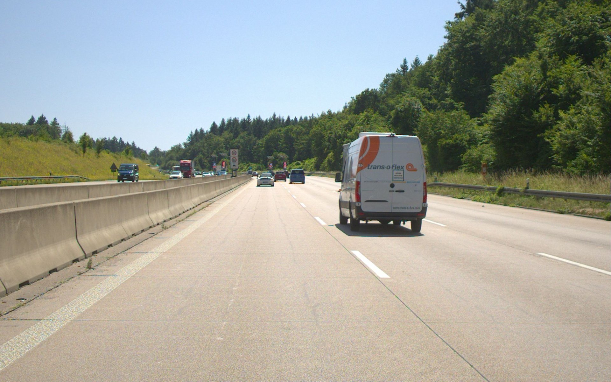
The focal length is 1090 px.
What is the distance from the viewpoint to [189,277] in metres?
16.9

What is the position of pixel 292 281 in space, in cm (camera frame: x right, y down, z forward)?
(-16, 141, 1631)

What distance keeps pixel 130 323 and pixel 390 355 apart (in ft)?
10.6

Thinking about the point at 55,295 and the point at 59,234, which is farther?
the point at 59,234

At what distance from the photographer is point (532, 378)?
28.3 ft

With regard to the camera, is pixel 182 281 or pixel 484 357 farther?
pixel 182 281

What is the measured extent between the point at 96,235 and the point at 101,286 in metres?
5.16

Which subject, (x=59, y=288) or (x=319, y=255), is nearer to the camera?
(x=59, y=288)

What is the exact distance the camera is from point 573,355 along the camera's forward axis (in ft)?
32.4

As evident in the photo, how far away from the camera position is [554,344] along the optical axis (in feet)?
34.2

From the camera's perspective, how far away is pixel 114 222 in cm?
2299

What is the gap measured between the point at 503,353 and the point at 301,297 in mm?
4742

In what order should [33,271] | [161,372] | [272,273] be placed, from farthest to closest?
[272,273], [33,271], [161,372]

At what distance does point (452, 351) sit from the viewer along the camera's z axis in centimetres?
1003

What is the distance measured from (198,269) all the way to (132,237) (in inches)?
257

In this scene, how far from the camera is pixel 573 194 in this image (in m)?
49.1

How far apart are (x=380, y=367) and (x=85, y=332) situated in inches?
134

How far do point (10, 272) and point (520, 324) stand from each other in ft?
21.1

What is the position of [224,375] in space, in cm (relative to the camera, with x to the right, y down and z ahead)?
(-63, 149, 870)

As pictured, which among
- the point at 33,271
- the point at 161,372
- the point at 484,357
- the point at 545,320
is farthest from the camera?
the point at 33,271

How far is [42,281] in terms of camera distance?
49.5ft

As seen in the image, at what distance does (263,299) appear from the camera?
1416 centimetres

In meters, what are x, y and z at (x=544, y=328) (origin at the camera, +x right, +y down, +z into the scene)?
(2.56, 1.49, 11.56)
